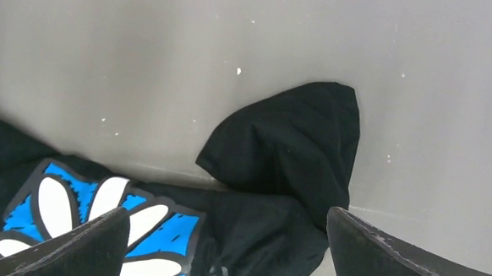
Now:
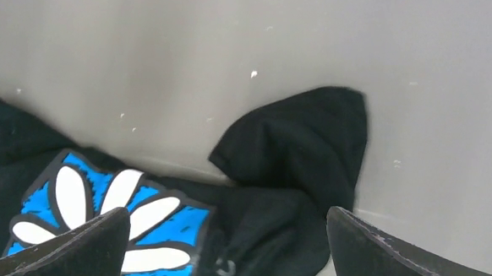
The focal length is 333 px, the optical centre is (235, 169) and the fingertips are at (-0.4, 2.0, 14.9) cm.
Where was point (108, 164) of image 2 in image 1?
[92, 172]
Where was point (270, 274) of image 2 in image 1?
out of view
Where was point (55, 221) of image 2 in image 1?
[40, 236]
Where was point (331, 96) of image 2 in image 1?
[320, 93]
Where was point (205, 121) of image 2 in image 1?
[190, 123]
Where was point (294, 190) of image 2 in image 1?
[284, 196]
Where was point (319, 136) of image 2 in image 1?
[308, 138]
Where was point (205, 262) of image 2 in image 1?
[198, 272]
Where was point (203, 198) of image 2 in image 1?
[192, 205]
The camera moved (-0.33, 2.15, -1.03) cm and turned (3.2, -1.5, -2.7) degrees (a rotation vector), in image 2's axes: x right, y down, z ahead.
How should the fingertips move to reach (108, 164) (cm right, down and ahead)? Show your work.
Same point in image 1: (92, 172)
Lens distortion: small
Corrected for the turn = (92, 172) rotated by (-3.2, 1.5, 2.7) degrees = (102, 184)
Shift in y = 184 − 164 = 20 px
Pixels from centre = 184 − 169 = 15 px
Depth = (focal length × move down − pixels from centre × move ahead) / shift = (333 × 2.15 − 15 × (-1.03)) / 20 = (715.95 − (-15.45)) / 20 = 731.4 / 20 = 36.6 cm
Right of the camera ≈ -14.1 cm
Down from the camera ≈ -0.6 cm
Offset = (right, down, depth) − fingertips = (-14.1, -0.6, 36.6) − (-0.4, 2.0, 14.9) = (-13.7, -2.6, 21.7) cm
Is that point where the fingertips would close? no
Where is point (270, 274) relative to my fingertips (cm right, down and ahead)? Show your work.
Same point in image 1: out of view, so can't triangulate
Estimated depth ≈ 31.1 cm
Right of the camera = (x − centre x) × depth / focal length = (270 − 235) × 31.1 / 333 = 3.3 cm
Down from the camera = (y − centre y) × depth / focal length = (274 − 169) × 31.1 / 333 = 9.8 cm
Offset = (right, down, depth) − fingertips = (3.3, 9.8, 31.1) − (-0.4, 2.0, 14.9) = (3.7, 7.8, 16.2) cm
Is that point where the fingertips would close? no
